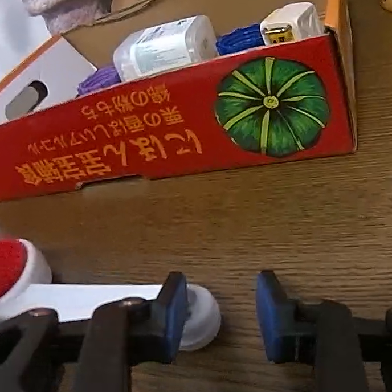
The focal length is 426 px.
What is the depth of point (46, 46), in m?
0.44
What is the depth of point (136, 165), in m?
0.26
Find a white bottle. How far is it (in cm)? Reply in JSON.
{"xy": [164, 50], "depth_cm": 35.9}
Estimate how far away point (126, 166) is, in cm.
26.4
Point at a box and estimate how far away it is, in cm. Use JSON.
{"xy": [164, 138], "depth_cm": 24.0}
